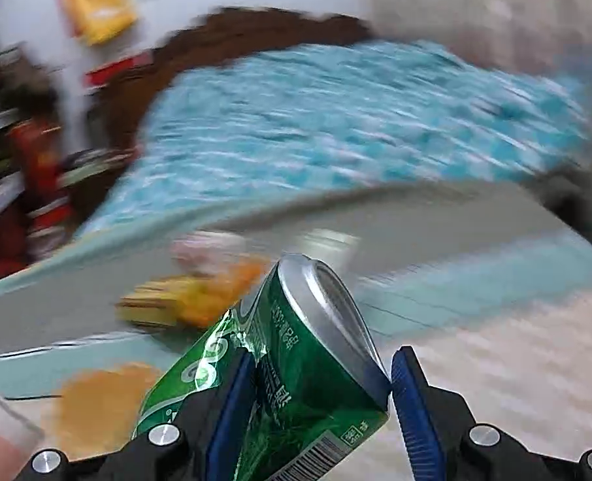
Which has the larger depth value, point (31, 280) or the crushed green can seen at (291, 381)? point (31, 280)
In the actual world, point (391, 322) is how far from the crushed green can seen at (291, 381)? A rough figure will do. 237 millimetres
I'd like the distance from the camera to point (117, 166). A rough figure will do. 1878 millimetres
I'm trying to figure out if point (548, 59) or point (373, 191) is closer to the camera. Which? point (373, 191)
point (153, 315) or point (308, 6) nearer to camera point (153, 315)
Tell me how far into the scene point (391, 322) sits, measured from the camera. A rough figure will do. 324 millimetres
